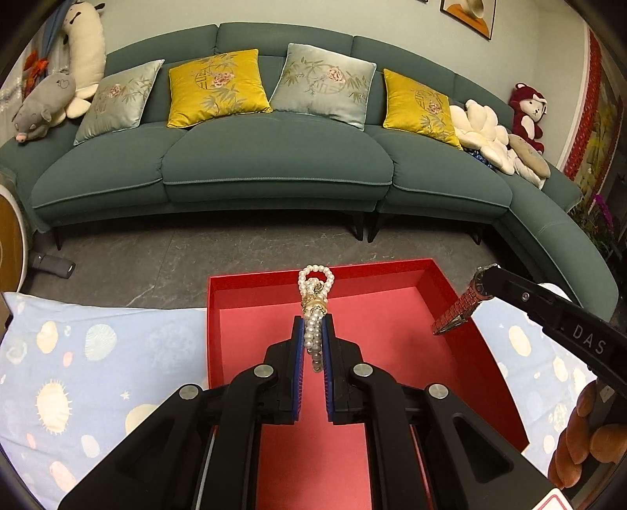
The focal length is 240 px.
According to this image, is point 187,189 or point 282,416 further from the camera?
point 187,189

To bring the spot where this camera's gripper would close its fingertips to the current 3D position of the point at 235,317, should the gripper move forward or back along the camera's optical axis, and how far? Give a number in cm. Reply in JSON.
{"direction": "forward", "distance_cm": 9.3}

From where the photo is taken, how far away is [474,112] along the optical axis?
38.80 inches

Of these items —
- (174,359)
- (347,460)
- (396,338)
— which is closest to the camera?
(347,460)

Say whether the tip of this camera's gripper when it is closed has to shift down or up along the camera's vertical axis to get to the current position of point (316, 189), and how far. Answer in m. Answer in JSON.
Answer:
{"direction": "up", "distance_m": 0.247}

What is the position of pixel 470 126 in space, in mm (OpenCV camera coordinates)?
(888, -783, 1010)

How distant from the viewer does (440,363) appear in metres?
0.216

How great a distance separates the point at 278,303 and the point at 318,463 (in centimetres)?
15.7

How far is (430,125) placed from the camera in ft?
2.947

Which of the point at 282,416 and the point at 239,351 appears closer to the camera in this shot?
the point at 282,416

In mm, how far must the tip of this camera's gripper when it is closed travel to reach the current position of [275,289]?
102

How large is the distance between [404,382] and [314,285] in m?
0.137

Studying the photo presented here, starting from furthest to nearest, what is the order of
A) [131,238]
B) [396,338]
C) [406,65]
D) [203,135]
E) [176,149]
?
[406,65] > [131,238] > [203,135] > [176,149] > [396,338]

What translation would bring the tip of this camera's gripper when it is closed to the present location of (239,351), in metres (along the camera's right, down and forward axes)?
(-0.067, 0.044, 0.070)

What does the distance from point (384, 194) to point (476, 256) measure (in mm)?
678

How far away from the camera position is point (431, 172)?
722 mm

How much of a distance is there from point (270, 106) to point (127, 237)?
2.668 feet

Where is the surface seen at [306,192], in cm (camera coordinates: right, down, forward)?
(-2.4, -20.4, 67.3)

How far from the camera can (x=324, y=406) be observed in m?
0.178

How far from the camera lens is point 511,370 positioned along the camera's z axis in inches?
8.26

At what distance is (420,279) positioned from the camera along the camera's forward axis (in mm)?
276

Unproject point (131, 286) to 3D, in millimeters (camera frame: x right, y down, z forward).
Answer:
(-622, 75, 651)

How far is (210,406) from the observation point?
0.065m

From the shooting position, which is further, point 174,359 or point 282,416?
point 174,359

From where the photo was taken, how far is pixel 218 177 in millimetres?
591

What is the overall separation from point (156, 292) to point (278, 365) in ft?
2.496

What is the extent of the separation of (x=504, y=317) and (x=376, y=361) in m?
0.228
